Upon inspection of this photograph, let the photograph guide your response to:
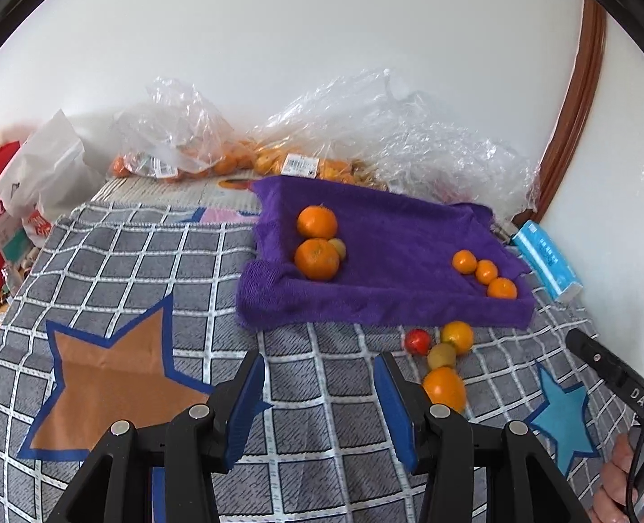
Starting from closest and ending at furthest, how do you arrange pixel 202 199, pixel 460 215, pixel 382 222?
pixel 202 199 → pixel 382 222 → pixel 460 215

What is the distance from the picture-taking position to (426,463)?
0.06 meters

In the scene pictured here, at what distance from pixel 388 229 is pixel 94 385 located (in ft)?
1.23

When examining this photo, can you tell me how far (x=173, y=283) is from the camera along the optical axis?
0.22 meters

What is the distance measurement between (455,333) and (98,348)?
0.984ft

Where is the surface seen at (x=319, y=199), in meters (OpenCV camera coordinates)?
(-0.003, -0.082, 0.363)

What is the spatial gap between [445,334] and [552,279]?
320 millimetres

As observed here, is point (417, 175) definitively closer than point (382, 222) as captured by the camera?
No

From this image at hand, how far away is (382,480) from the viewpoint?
0.430 feet

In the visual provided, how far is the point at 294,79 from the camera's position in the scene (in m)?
0.41

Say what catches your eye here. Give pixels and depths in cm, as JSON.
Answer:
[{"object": "purple towel", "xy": [395, 263], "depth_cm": 31.5}]

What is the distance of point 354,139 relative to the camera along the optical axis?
1.429ft

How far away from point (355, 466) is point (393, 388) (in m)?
0.10

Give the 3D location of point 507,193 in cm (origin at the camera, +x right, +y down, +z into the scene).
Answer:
(40.8, -16.0, 50.1)

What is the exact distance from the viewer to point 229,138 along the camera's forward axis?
1.387 feet

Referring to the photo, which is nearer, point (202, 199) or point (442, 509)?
point (442, 509)

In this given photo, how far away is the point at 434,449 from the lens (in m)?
0.06

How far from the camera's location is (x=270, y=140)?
0.41m
